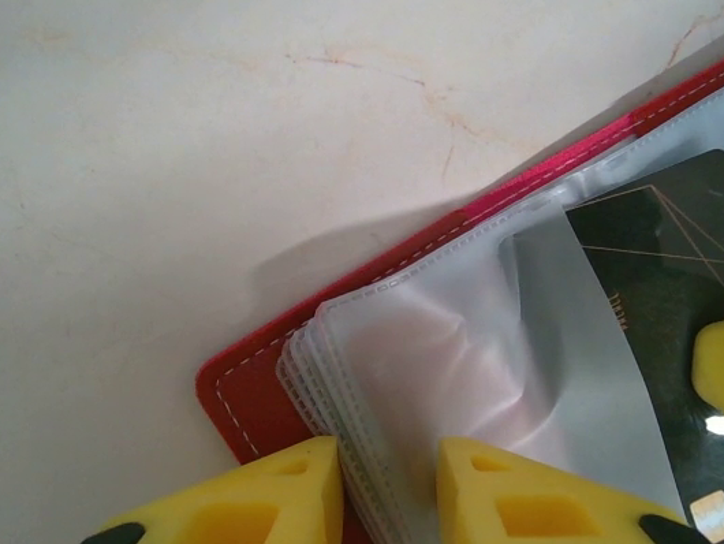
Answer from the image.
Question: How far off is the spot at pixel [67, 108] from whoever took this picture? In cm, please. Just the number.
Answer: 8.5

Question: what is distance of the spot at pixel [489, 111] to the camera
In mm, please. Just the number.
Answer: 105

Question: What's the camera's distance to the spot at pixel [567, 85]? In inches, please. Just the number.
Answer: 4.3

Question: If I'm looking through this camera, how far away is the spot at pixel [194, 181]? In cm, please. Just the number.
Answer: 9.0

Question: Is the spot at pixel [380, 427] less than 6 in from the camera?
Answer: Yep

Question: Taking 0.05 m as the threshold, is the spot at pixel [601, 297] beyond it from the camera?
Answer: Yep

